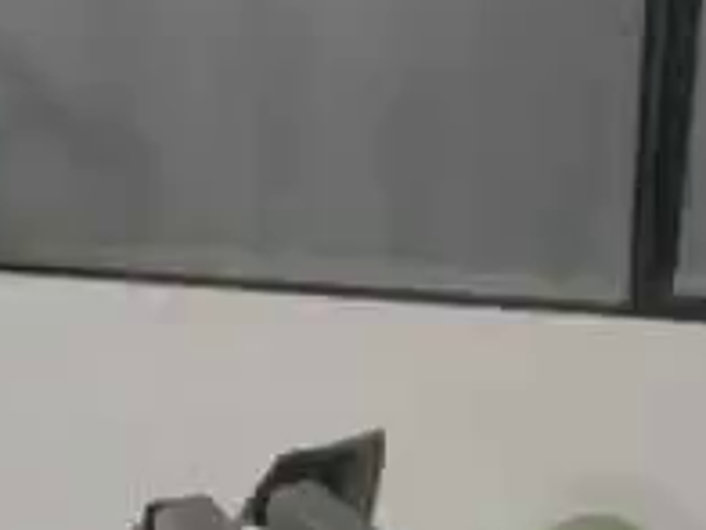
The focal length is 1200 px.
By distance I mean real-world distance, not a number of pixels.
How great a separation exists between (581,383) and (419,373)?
0.04 metres

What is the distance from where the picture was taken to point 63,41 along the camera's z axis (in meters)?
1.55

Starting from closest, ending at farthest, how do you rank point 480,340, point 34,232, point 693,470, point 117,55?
1. point 693,470
2. point 480,340
3. point 117,55
4. point 34,232

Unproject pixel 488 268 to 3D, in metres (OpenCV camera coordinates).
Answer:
(0.182, 0.005, 1.587)

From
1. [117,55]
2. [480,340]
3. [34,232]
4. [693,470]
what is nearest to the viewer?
[693,470]

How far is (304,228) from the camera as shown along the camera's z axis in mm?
1616

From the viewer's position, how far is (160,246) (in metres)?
1.68

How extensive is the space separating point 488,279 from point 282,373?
1.27 m

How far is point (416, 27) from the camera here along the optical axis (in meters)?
1.43

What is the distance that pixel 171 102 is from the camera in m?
1.56

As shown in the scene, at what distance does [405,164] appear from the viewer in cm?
153.0

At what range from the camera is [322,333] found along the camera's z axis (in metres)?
0.35

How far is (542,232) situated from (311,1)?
41.1cm

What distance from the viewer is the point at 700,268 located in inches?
59.64

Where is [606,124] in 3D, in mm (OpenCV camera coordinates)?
(313, -172, 1441)

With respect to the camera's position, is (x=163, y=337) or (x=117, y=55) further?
(x=117, y=55)

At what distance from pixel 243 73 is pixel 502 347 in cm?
121.3

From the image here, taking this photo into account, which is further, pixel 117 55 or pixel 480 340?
pixel 117 55

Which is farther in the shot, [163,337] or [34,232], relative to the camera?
[34,232]

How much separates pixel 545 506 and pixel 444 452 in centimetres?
3.2

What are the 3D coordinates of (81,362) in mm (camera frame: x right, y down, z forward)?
(-71, 26, 349)

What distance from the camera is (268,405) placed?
0.33m

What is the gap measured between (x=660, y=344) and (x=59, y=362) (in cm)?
16.7
